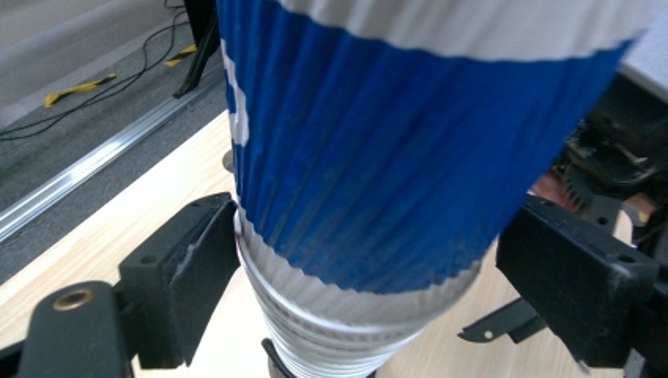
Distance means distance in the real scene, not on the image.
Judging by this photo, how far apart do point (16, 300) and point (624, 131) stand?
50.5 centimetres

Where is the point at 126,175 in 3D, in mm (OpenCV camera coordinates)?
(-730, -47, 1194)

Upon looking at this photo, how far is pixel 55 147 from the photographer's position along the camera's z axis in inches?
48.31

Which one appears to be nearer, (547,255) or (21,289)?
(547,255)

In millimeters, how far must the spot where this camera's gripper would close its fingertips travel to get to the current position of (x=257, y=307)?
293

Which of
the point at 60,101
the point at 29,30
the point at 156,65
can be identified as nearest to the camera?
the point at 29,30

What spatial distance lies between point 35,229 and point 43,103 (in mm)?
609

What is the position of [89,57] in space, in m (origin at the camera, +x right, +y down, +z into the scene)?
(-1.103, -0.591, 1.521)

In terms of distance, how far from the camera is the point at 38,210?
1064 mm

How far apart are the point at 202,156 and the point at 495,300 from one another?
42.1 cm

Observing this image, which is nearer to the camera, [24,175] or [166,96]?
[24,175]

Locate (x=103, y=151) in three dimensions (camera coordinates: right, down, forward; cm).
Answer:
(-83.2, -13.3, 121.9)

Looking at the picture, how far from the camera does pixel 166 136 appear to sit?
1320 millimetres

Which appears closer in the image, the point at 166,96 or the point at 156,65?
the point at 166,96

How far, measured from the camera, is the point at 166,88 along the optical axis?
57.90 inches

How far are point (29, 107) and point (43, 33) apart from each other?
31.1 centimetres

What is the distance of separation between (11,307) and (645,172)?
1.673ft

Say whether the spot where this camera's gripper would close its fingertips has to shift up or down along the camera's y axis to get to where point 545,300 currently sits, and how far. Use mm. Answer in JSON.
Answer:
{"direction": "down", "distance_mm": 17}

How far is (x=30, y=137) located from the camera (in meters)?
1.241

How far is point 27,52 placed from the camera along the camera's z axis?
134.8 centimetres

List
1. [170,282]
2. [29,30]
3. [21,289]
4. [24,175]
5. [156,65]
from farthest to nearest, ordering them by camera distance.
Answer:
[156,65], [29,30], [24,175], [21,289], [170,282]

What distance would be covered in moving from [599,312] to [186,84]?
5.276ft

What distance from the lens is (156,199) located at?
430 mm

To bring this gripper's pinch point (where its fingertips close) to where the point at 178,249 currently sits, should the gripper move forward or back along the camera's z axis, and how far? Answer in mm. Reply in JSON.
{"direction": "back", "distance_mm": 44}

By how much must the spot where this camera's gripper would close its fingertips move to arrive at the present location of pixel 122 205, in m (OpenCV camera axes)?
(-0.272, 0.013, 0.306)

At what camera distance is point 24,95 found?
134.9 centimetres

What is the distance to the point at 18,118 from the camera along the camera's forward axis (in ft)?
4.209
